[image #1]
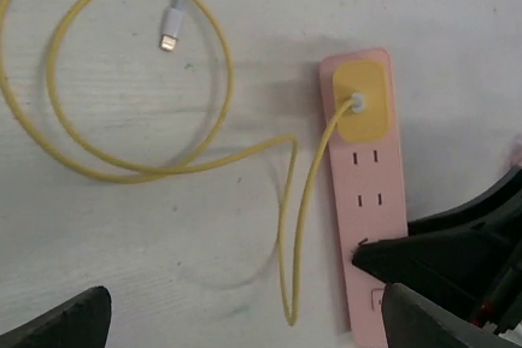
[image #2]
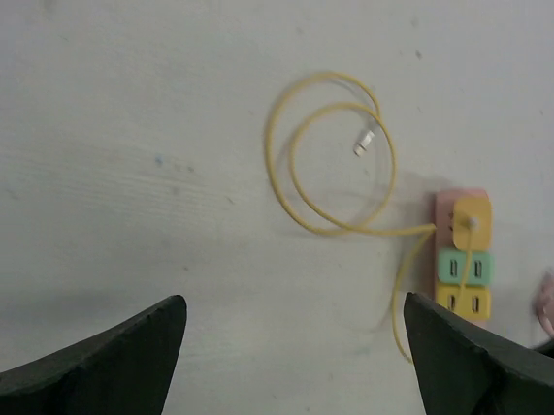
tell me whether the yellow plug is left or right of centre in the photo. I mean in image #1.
Right
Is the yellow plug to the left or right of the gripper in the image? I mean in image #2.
Right
